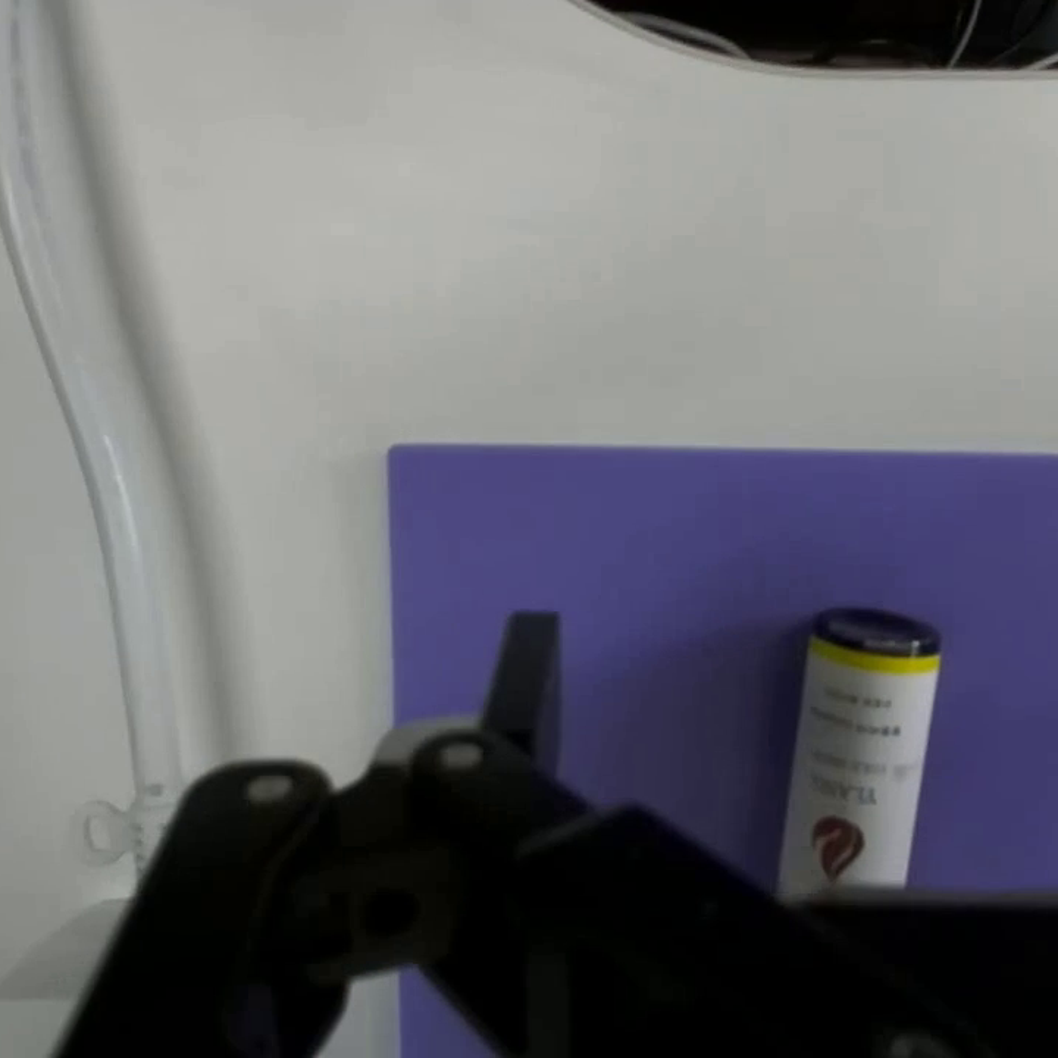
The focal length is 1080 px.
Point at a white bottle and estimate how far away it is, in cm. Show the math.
Pixel: (873, 656)
Edge pixels: (796, 749), (922, 766)
Size in pixels = sqrt((922 - 796)^2 + (766 - 749)^2) = 127 px
Actual size: about 2.4 cm
Depth = focal length * actual size / size in pixels = 1080 * 2.4 / 127 = 20.4 cm
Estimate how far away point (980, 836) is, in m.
0.220
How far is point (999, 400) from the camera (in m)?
0.206
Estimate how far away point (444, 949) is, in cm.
11.6
